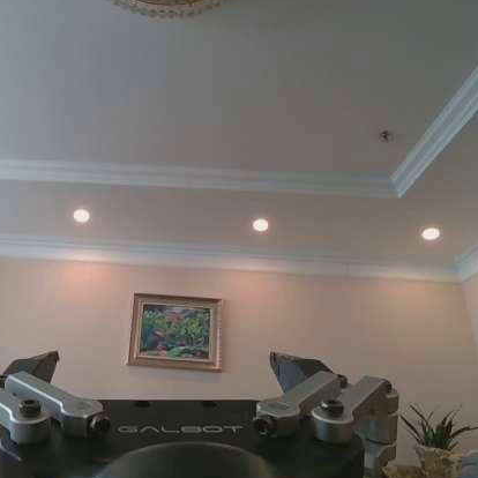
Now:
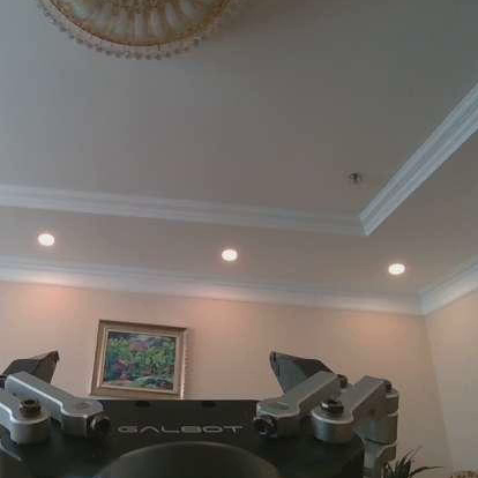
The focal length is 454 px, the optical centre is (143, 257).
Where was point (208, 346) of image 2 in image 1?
[242, 317]
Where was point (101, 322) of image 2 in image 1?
[136, 295]
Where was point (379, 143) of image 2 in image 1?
[409, 98]
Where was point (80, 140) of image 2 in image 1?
[114, 110]
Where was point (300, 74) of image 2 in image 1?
[328, 28]
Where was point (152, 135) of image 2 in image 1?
[184, 101]
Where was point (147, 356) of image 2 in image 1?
[182, 327]
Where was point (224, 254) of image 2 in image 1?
[255, 224]
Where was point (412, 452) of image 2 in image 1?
[452, 413]
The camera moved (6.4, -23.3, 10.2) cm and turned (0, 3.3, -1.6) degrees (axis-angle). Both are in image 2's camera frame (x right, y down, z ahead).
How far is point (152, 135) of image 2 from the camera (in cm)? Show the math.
Match in image 1: (184, 101)
Lens distortion: small
Corrected for the turn = (184, 101) rotated by (0, -3.3, 1.6) degrees = (162, 102)
Shift in y = 102 − 135 = -33 px
Pixels from centre = 102 − 257 = -155 px
Depth = (focal length × move down − pixels from centre × move ahead) ÷ shift = (454 × (-23.3) − (-155) × 10.2) ÷ (-33) = (-10578.2 − (-1581)) ÷ (-33) = -8997.2 ÷ (-33) = 272.6 cm
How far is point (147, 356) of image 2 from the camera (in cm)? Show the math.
Match in image 1: (182, 327)
Lens distortion: small
Corrected for the turn = (182, 327) rotated by (0, -3.3, 1.6) degrees = (154, 327)
Shift in y = 327 − 356 = -29 px
Pixels from centre = 327 − 257 = 70 px
Depth = (focal length × move down − pixels from centre × move ahead) ÷ shift = (454 × (-23.3) − 70 × 10.2) ÷ (-29) = (-10578.2 − 714) ÷ (-29) = -11292.2 ÷ (-29) = 389.4 cm
